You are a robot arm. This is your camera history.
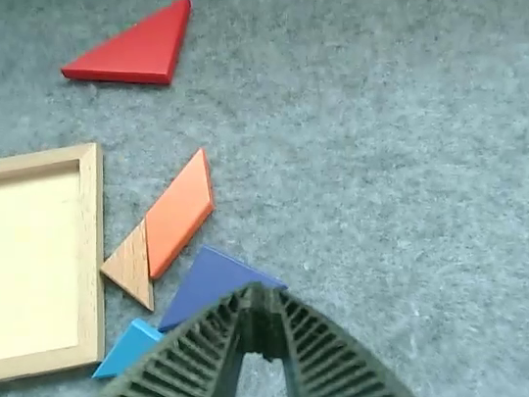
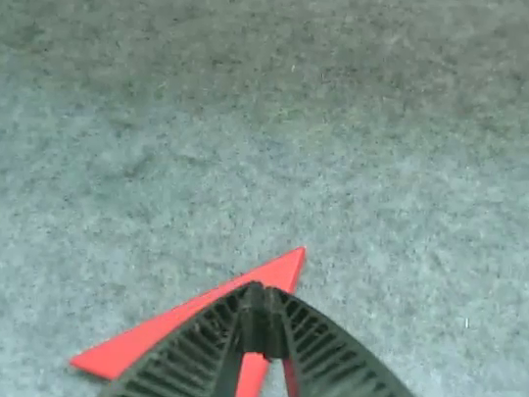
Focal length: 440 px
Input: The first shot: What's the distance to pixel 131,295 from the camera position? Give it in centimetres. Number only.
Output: 23.0
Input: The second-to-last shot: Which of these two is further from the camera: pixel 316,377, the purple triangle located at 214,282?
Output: purple triangle located at 214,282
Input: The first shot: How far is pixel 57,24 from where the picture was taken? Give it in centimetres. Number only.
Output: 31.8
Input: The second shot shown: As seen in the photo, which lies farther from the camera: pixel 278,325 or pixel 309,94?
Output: pixel 309,94
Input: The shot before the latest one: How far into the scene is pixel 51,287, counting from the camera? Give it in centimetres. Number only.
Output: 23.4
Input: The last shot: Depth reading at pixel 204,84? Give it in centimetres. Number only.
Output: 23.5
